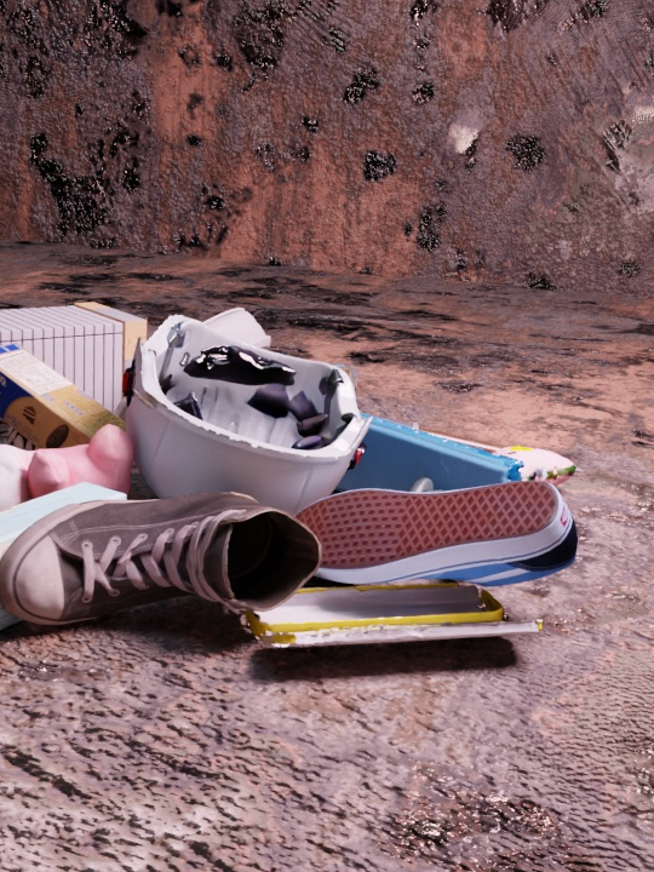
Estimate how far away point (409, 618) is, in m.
0.836
